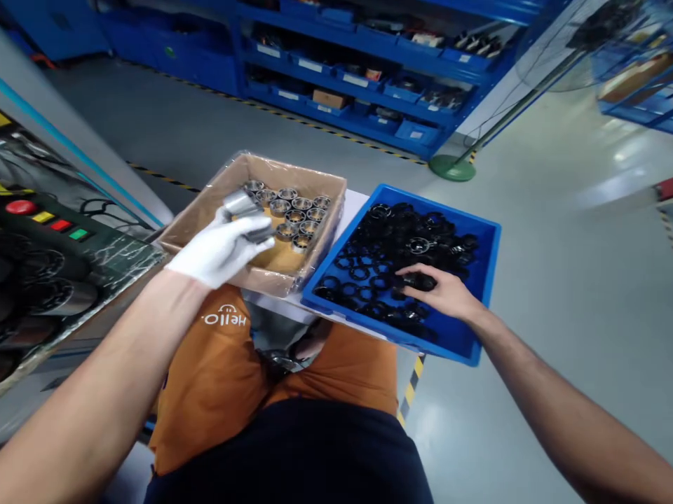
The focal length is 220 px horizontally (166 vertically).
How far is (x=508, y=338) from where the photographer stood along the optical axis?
1.114ft

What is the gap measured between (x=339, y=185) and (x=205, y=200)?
11.49 inches

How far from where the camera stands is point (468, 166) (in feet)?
7.232

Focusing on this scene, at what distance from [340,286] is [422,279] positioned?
0.178 metres

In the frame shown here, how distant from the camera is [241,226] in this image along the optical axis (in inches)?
9.14

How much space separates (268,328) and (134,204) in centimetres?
94.2

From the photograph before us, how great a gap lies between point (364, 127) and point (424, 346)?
2.262 meters

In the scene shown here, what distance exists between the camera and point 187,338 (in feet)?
1.172

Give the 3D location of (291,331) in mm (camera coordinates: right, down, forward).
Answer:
(-242, 543, 1099)

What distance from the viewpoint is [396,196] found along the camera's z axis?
548 millimetres

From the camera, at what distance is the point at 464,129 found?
2.015m

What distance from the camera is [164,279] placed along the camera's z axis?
198mm

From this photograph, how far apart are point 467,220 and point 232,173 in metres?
0.557

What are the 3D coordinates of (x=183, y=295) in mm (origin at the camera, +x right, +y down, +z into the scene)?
(-163, 61, 212)

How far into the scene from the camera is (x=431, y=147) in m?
2.010

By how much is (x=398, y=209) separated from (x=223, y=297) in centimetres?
47.0

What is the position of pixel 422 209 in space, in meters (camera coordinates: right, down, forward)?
(0.197, -0.133, 0.555)

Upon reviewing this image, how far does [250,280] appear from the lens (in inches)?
14.27
